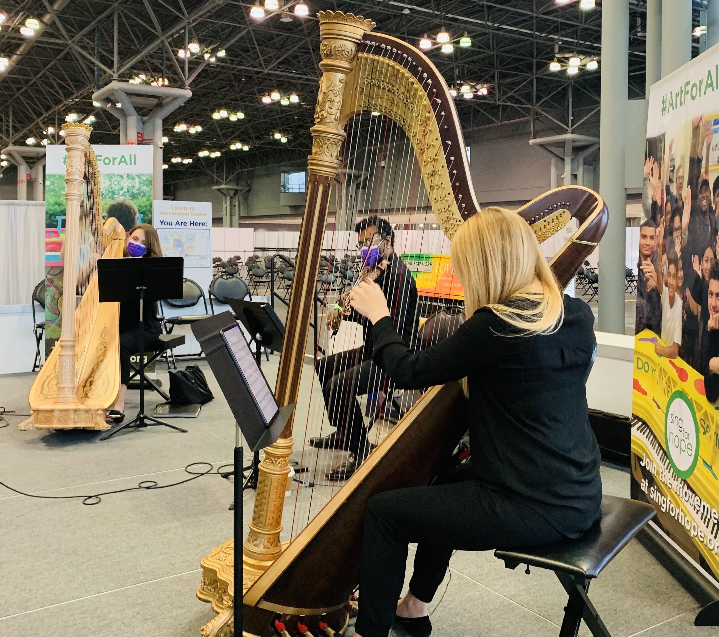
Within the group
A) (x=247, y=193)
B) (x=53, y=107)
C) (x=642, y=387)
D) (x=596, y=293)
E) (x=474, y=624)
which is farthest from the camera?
(x=247, y=193)

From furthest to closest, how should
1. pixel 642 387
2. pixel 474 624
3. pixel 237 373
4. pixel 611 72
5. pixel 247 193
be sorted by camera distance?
1. pixel 247 193
2. pixel 611 72
3. pixel 642 387
4. pixel 474 624
5. pixel 237 373

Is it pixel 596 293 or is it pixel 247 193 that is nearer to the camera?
pixel 596 293

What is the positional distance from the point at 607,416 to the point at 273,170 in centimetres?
2181

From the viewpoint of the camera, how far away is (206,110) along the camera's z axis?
17.8 metres

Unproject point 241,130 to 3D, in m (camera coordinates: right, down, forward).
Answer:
(-3.39, -5.41, 19.95)

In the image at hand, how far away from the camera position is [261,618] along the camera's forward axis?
5.85 feet

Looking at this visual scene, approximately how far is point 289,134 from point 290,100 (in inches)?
232

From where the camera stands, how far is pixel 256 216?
25.6m

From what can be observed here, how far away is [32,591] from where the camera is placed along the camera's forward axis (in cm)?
223

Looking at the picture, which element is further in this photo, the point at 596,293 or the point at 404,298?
the point at 596,293

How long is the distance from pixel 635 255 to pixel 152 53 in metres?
10.2

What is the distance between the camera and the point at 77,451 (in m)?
3.85

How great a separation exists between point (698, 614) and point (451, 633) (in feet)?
2.41

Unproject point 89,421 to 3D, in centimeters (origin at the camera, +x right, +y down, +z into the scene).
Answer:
(-154, 59, 397)

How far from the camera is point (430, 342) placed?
2756 mm

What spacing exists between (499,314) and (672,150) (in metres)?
1.19

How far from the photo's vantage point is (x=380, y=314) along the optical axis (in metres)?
1.70

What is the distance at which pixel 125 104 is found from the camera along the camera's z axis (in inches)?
410

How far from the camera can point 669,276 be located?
7.64 feet

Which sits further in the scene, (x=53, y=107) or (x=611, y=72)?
(x=53, y=107)

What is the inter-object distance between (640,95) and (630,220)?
113 inches

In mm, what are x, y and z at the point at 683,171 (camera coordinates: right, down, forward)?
(1027, -467, 2207)
